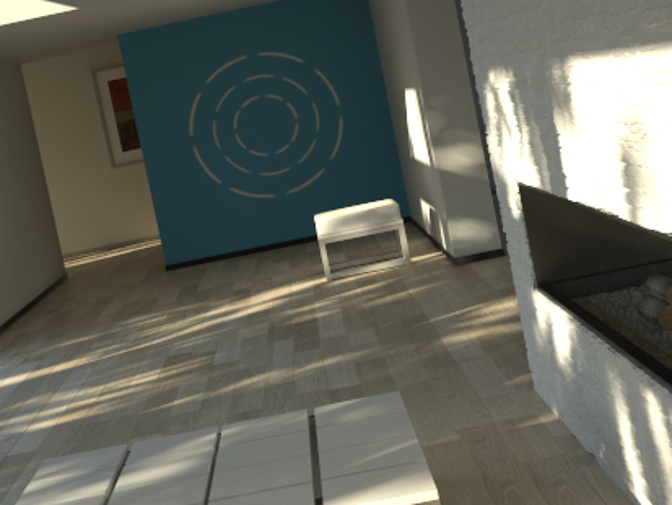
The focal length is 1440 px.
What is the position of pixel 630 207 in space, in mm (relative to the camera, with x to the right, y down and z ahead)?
(694, -106, 3485)

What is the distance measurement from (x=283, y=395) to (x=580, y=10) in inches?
135

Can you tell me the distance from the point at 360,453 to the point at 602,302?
4.47 feet

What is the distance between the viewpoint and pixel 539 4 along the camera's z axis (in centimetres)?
409

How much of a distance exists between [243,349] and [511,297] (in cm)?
152

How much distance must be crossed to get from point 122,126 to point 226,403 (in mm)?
10532

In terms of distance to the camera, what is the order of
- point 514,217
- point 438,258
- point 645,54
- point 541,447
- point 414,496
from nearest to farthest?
point 645,54, point 414,496, point 541,447, point 514,217, point 438,258

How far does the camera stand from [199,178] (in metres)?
13.1

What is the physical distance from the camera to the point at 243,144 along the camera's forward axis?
13.1 meters

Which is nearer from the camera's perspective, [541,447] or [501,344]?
[541,447]

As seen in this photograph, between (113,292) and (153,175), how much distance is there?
1.32 m

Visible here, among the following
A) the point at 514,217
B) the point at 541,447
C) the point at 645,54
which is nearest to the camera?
the point at 645,54

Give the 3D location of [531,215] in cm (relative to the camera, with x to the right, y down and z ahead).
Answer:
(70, -13, 526)

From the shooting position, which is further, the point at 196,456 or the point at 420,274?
the point at 420,274

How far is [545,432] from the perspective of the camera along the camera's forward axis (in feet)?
17.0

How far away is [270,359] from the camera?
7.66 m

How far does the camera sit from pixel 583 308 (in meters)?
4.67

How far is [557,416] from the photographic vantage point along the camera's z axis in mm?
5338

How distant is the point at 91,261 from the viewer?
1583cm

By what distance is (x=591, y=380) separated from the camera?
446 centimetres

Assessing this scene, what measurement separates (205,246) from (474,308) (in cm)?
555

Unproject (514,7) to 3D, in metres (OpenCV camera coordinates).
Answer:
(0.54, -0.75, 4.47)

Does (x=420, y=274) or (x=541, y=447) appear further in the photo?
(x=420, y=274)
